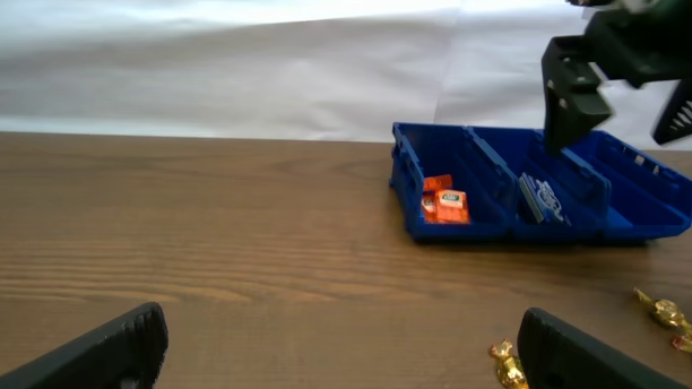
Query: Give me the direct distance from the white backdrop seen at (207, 58) to the point at (415, 320). Roughly is fine. Say it as you would aloud.
Result: forty-seven centimetres
Query: Give me the direct distance from the gold candies seen at (507, 369) to the point at (299, 179). Roughly is fine. Say it as you would aloud.
Result: thirty-three centimetres
Query: Give me the direct distance from the point at (33, 144) to the point at (206, 130). Roughly is fine. Say it as you would aloud.
Result: twenty-five centimetres
Query: Give me the direct distance from the point at (300, 191) to the point at (560, 96). Roughly is fine. Say it as you would aloud.
Result: thirty-one centimetres
Query: Is the white backdrop seen at (207, 58) farther from the camera than the gold candies seen at (507, 369), or is it the other way around?
Result: the white backdrop
Query: How much further away from here is the point at (295, 26) than the point at (415, 320)? Roughly is fine. Say it as you would aloud.
Result: twenty-one centimetres
Query: How much distance separates the camera from the point at (299, 179)? Roughly is fine. Say it as you would aloud.
Result: fifty-one centimetres
Query: ok so the point at (300, 191) and the point at (560, 96), which one is further away from the camera in this shot
Result: the point at (300, 191)
